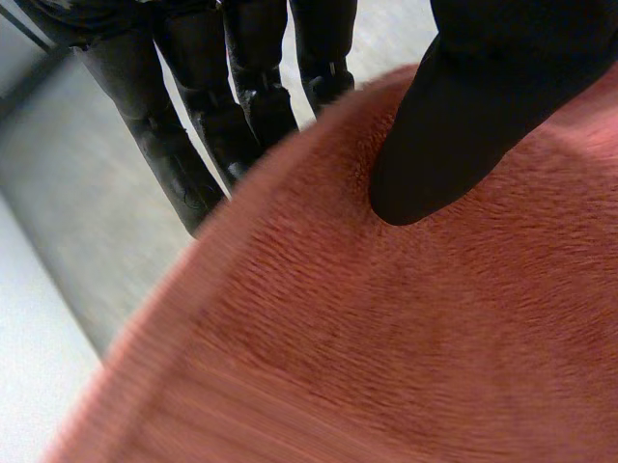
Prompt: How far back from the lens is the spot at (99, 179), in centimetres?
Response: approximately 92.6 centimetres

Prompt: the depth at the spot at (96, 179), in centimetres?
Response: approximately 92.9 centimetres

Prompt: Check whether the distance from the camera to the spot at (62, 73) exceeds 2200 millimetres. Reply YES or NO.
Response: NO

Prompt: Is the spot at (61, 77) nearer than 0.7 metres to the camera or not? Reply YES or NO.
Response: NO

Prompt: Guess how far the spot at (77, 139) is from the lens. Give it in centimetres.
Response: approximately 97.2 centimetres

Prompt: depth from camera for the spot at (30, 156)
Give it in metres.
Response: approximately 1.004 metres

